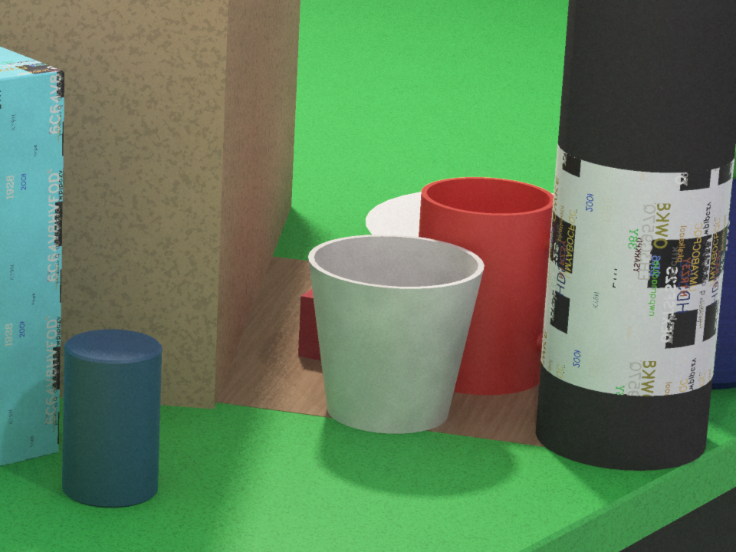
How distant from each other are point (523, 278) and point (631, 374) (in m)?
0.12

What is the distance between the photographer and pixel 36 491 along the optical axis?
4.007ft

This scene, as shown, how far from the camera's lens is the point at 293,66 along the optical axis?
1.64 meters

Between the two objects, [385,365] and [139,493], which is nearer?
[139,493]

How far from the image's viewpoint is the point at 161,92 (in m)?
1.29

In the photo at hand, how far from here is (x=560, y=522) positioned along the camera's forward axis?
47.94 inches

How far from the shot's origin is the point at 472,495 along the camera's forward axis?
1.24 metres

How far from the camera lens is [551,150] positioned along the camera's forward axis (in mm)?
1867

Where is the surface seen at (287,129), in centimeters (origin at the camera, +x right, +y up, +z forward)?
(-5.1, 9.3, 163.2)

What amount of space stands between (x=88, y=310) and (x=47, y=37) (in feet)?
0.47

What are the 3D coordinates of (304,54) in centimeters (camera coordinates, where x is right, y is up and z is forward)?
(-5.2, 18.3, 211.8)

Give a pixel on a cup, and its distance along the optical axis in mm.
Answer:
(392, 329), 1287 mm

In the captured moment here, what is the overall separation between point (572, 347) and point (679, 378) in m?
0.06

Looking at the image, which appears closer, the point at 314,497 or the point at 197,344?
the point at 314,497

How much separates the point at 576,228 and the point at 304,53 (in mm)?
891

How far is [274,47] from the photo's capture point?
151.3 cm

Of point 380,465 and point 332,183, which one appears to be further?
point 332,183

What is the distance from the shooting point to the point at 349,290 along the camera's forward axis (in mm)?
1284
